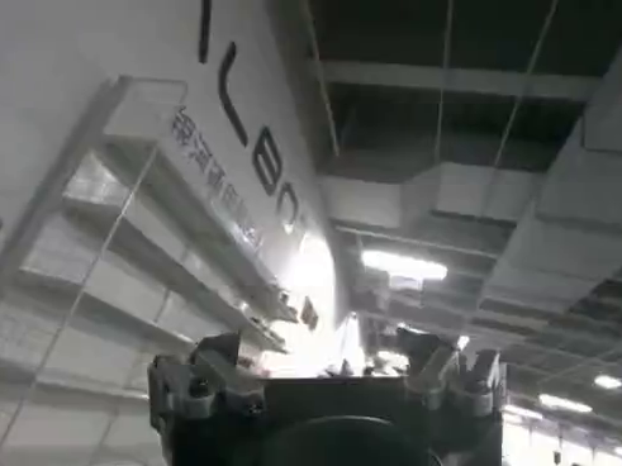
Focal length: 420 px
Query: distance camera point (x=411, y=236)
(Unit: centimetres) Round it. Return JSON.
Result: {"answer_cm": 617}
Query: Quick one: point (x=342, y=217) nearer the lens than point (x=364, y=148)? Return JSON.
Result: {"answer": false}
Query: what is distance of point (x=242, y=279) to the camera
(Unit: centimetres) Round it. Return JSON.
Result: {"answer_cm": 342}
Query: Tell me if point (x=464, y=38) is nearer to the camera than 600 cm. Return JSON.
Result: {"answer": true}
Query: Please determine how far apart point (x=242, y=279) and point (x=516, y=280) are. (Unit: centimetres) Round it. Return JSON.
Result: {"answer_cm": 427}
